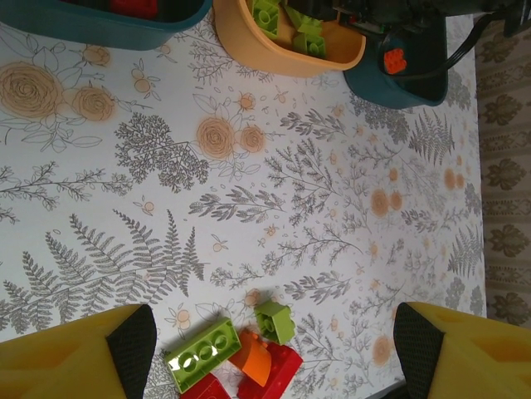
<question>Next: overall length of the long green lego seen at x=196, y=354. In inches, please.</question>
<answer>approx. 2.5 in</answer>
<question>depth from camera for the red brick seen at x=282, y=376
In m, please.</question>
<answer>approx. 0.301 m</answer>
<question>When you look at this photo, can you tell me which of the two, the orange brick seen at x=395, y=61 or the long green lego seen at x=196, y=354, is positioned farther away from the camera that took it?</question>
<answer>the orange brick</answer>
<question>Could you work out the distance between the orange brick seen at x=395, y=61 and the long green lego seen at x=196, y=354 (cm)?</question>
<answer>approx. 46.4 cm</answer>
